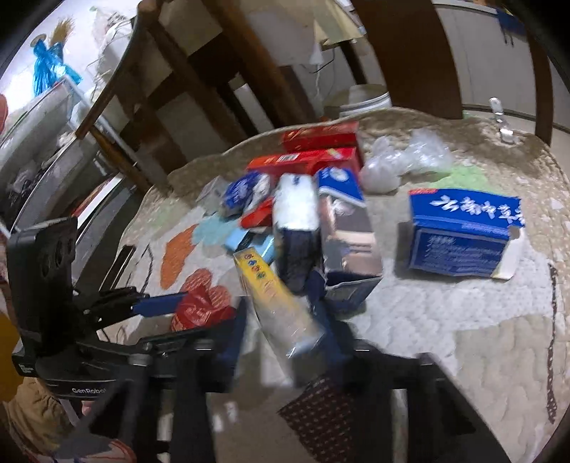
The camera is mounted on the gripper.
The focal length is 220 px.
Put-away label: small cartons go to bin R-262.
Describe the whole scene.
A black gripper reaches towards a pile of small boxes and packets, mostly blue, red and white, on a light patterned cloth. Some crumpled clear plastic lies near the back of the pile, and another blue box sits apart on the right. Wooden chairs and a white tub are visible in the background.
does the blue carton at <460, 232> sit further than 50 mm away from the lens
Return a boolean.
true
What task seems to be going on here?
The gripper seems to be picking up an item from a pile of small packages.
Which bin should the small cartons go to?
The small cartons should go to bin R-262.
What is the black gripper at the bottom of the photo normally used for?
Grasping and picking up objects.
